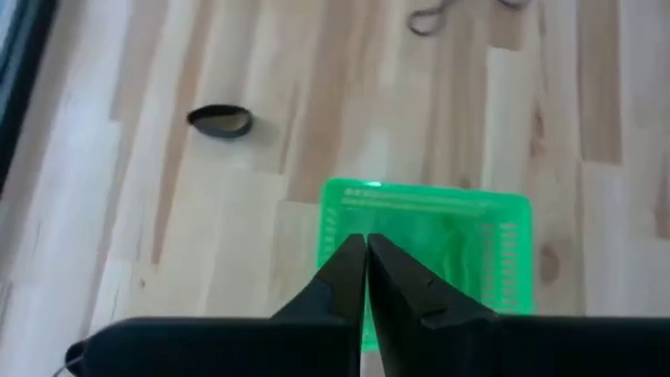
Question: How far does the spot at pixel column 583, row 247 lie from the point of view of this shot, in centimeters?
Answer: ~30 centimeters

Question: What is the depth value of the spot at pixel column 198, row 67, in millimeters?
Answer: ~309 millimeters

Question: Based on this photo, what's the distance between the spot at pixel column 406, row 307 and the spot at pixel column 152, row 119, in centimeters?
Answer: ~31 centimeters

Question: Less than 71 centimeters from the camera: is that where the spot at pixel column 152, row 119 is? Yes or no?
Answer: yes

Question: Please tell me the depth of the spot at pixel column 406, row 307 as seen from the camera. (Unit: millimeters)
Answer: ~64 millimeters

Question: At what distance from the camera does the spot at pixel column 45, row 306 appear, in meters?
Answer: ~0.27 meters

